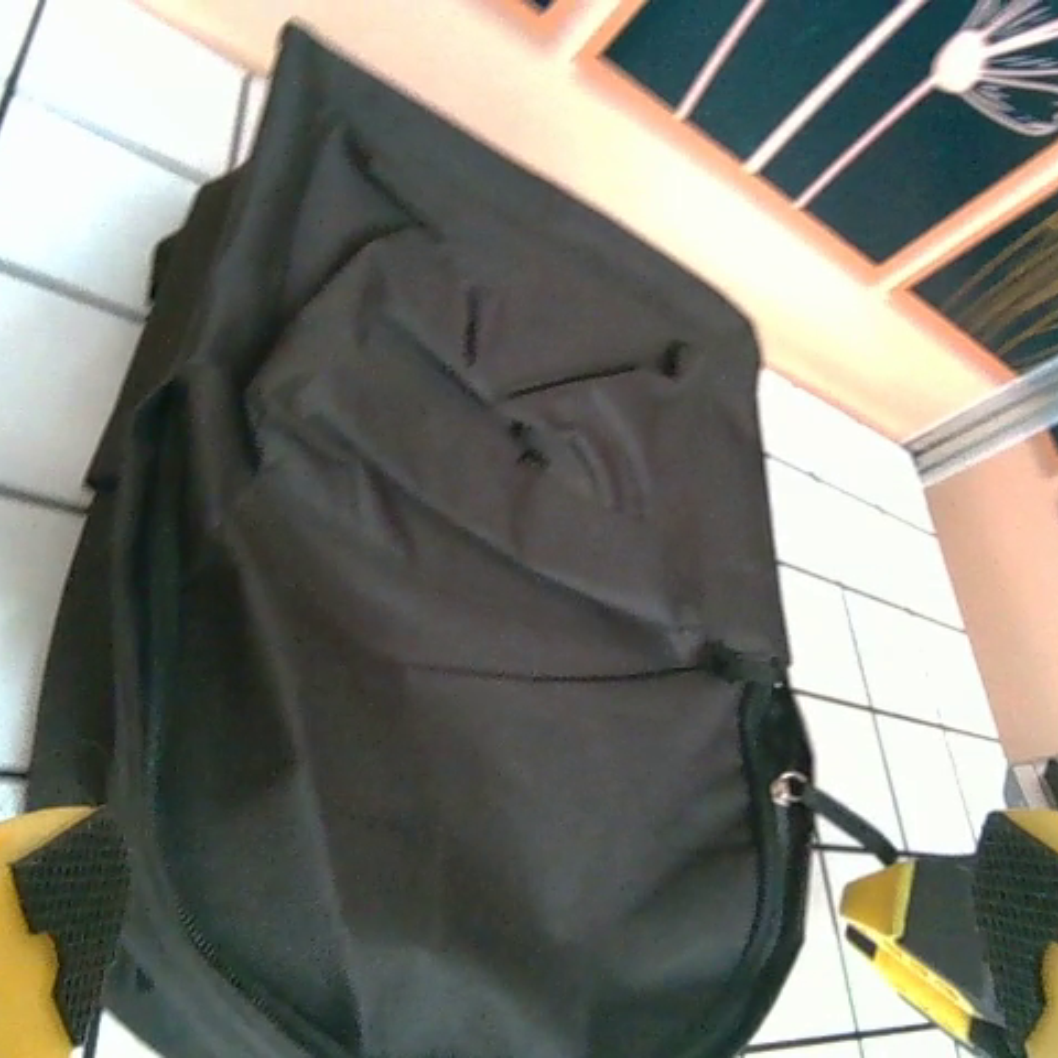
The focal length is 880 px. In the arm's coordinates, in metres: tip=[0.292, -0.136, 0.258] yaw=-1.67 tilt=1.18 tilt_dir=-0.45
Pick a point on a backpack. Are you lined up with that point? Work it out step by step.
Backpack: pixel (474, 640)
Spot straight below the gripper: (6, 1015)
Gap right in the image ≈ 0.098 m
Gap up in the image ≈ 0.117 m
Image right, in the arm's axes = (cos(yaw), sin(yaw)) = (cos(-1.67), sin(-1.67)) = (-0.099, -0.995)
Image up, in the arm's axes = (-sin(yaw), cos(yaw)) = (0.995, -0.099)
Move = gap right · image right + gap up · image up = 0.098 · (-0.099, -0.995) + 0.117 · (0.995, -0.099) = (0.107, -0.109) m
Goal = tip + move = (0.292, -0.136) + (0.107, -0.109) = (0.399, -0.245) m
Distance to move = √(0.107² + (-0.109)²) = 0.153 m
Lined up (within 0.02 m)? 0.153 ≥ 0.02, so no
